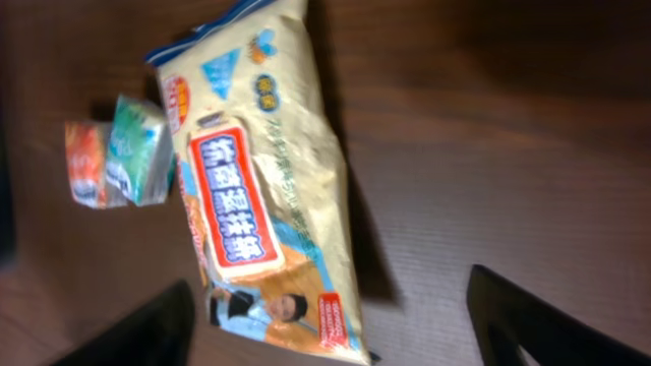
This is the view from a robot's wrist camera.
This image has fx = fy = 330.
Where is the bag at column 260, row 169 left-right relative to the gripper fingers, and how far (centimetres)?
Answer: left 3.7 cm
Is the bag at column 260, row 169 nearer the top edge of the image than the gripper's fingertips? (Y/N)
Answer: Y
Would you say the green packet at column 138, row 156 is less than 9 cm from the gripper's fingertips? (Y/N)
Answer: N
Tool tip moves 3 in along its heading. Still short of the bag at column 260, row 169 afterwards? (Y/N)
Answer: Y
